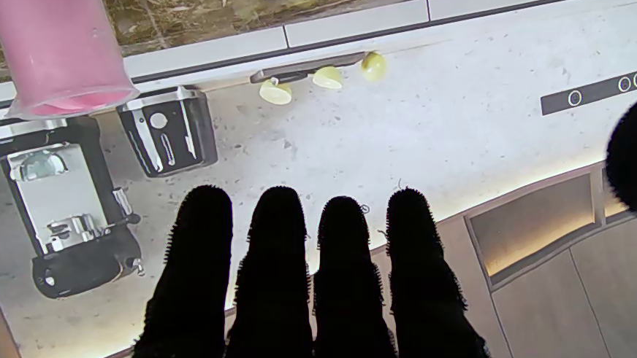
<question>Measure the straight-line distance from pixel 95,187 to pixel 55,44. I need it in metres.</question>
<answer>Close to 0.379 m.</answer>
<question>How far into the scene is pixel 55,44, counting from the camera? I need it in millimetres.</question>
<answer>Looks like 235 mm.</answer>
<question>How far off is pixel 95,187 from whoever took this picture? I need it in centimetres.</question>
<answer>The depth is 57.1 cm.</answer>
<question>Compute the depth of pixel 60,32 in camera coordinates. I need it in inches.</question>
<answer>Roughly 9.3 in.</answer>
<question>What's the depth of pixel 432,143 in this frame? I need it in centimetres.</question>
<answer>Pixel 432,143 sits about 64.8 cm away.</answer>
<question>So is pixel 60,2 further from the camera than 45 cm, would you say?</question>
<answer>no</answer>
